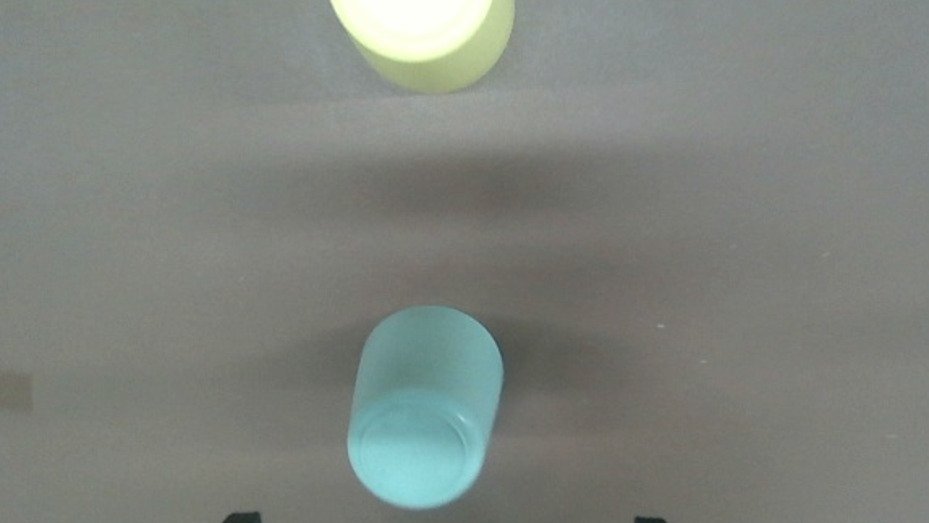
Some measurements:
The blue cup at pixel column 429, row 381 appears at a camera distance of 10.2 inches.
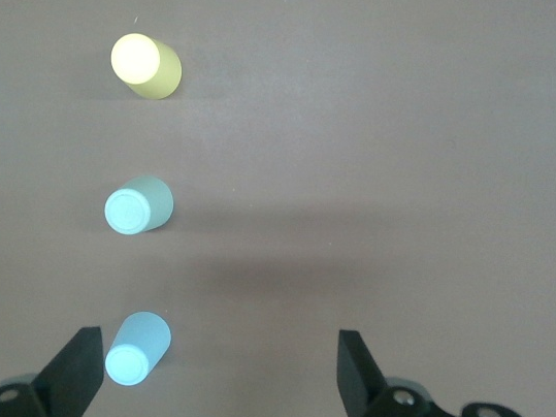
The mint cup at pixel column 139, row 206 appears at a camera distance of 18.8 inches.
